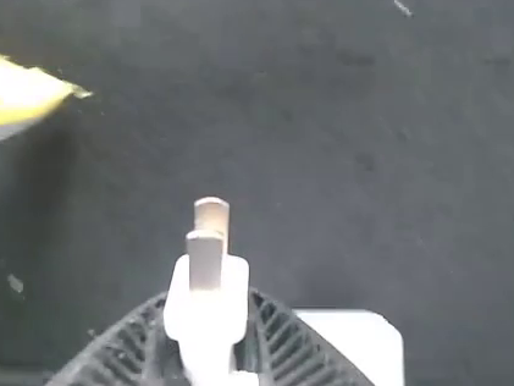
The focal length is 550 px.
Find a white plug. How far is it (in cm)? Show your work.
Position in the image: (204, 315)
Endpoints: (163, 313), (245, 324)
Span in the image = √((245 − 163)² + (324 − 313)²) = 83 px
Actual span ≈ 1.8 cm
Depth = focal length × actual span / span in the image = 550 × 1.8 / 83 = 11.9 cm
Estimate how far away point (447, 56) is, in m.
0.182
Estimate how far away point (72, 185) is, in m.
0.169
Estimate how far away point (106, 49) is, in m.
0.173
